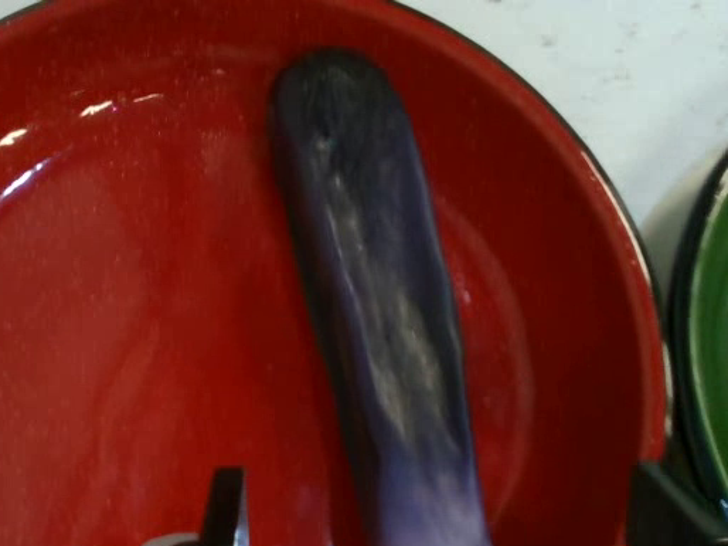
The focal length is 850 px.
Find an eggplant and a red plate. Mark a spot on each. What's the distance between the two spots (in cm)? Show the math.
Eggplant: pixel (346, 155), depth: about 24.1 cm
Red plate: pixel (65, 325), depth: about 26.3 cm
Offset across the image: about 9.7 cm
Depth offset = 26.3 - 24.1 = 2.2 cm
Distance = sqrt(offset across the image^2 + depth offset^2) = sqrt(9.7^2 + 2.2^2) = 9.9 cm
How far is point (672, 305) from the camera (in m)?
0.241
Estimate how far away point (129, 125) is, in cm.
28.3
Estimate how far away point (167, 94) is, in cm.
28.3
